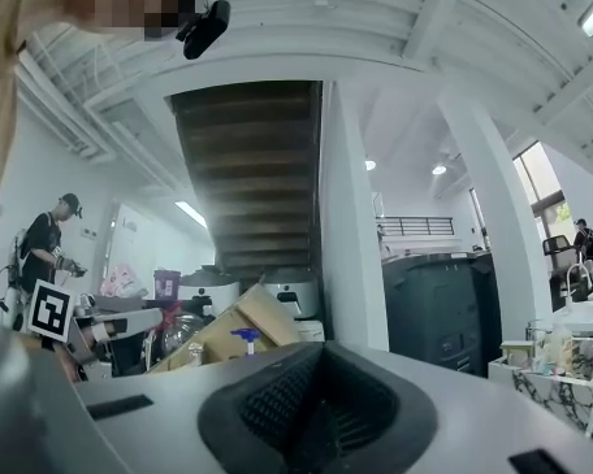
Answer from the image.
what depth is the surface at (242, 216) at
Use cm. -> 241.7
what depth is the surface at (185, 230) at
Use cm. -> 392.2
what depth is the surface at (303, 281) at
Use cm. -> 168.3
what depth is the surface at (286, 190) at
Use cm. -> 212.2
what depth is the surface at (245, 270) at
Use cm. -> 276.2
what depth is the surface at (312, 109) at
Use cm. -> 158.2
